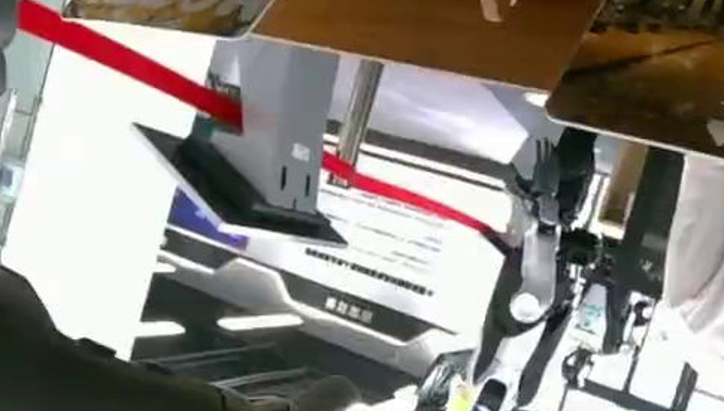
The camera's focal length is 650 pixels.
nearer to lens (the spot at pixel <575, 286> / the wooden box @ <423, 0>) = wooden box @ <423, 0>
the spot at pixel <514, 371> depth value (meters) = 1.8
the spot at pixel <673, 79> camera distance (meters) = 0.1
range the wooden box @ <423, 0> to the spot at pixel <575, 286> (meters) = 2.0
